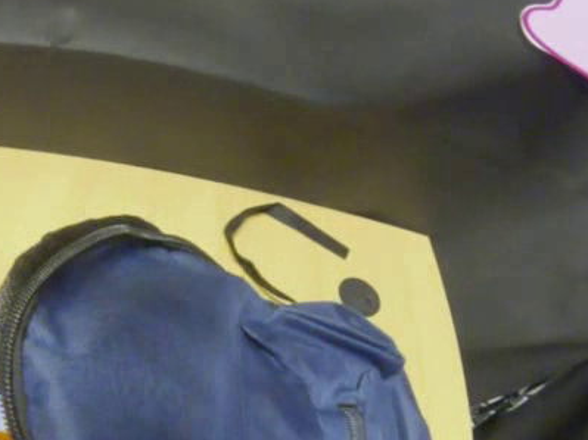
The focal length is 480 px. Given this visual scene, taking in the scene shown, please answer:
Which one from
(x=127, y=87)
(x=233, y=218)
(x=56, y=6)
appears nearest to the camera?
(x=56, y=6)

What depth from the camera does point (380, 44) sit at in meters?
0.44

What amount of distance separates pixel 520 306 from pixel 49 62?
2.447 ft

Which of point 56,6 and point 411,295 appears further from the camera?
point 411,295

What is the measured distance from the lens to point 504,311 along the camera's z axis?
709 mm

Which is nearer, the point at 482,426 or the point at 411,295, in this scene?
the point at 411,295

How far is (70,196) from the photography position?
516 millimetres

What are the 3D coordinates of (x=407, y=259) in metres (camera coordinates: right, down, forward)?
(0.161, 0.056, 0.655)

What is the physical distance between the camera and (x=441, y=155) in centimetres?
55.9

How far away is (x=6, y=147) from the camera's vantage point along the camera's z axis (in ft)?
1.76

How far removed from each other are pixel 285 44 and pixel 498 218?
1.253 ft

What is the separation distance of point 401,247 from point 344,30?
0.35 m

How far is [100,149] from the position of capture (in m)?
0.56

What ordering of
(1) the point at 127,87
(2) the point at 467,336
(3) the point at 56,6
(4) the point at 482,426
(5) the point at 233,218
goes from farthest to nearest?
(4) the point at 482,426
(2) the point at 467,336
(5) the point at 233,218
(1) the point at 127,87
(3) the point at 56,6

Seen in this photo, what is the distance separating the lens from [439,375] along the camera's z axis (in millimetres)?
528

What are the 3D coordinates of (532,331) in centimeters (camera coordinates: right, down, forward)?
(41.7, 17.7, 71.7)

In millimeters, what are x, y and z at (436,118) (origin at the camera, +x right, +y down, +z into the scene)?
(165, -133, 509)

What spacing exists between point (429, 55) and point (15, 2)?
0.41m

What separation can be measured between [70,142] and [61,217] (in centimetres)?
12.2

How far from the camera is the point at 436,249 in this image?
70.4 centimetres

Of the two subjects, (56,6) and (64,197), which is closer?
(56,6)

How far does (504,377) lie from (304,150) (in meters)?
0.63

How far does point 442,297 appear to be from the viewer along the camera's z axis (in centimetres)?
63.0
